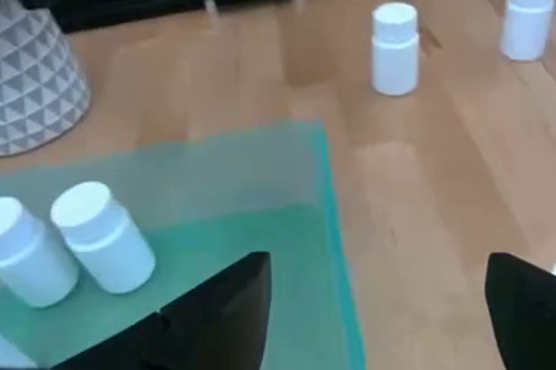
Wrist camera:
How much length does the bottle at x=92, y=221 have in millimetres? Tell me briefly.
around 77 mm

Tell me if the cap at x=395, y=14 would slide into a 50 mm opening without touching the sides.
Yes

What's the range from the camera to the bottle at x=92, y=221 in millimetres? Tell me briefly.
It's 280 mm away.

What's the range from the camera to the cap at x=395, y=14 in millimetres? Tell me briefly.
398 mm from the camera.

